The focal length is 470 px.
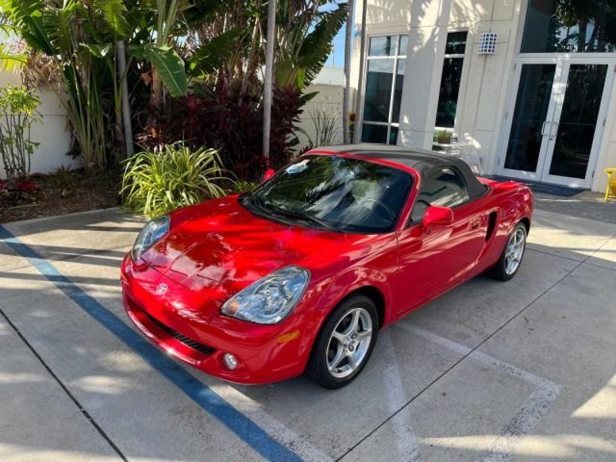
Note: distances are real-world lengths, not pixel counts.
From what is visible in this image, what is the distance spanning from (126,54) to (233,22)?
2.16 metres

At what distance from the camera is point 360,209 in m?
3.51

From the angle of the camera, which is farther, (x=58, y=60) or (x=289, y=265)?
(x=58, y=60)

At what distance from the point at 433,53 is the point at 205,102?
4.58m

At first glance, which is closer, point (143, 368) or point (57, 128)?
point (143, 368)

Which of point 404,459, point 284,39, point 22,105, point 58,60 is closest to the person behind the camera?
point 404,459

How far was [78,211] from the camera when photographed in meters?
6.56

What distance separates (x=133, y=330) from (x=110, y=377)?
22.7 inches

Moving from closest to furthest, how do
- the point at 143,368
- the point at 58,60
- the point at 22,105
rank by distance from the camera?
the point at 143,368 < the point at 22,105 < the point at 58,60

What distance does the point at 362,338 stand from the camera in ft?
10.4

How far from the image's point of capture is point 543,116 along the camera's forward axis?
401 inches

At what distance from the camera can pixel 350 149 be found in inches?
165

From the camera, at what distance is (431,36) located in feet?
29.6

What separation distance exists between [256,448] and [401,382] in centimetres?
114

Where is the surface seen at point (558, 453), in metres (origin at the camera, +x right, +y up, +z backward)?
(1.40, -1.24, -2.64)

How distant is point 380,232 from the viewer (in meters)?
3.31

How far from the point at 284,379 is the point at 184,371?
0.80 meters

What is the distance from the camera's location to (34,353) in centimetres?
325

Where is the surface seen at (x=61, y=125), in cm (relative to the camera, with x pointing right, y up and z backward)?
(-428, 184, -820)

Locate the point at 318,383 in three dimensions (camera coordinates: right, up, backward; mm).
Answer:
(68, -950, -2936)

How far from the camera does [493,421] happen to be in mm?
2877

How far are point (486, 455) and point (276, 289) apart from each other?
1.47 m

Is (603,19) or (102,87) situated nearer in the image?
(102,87)
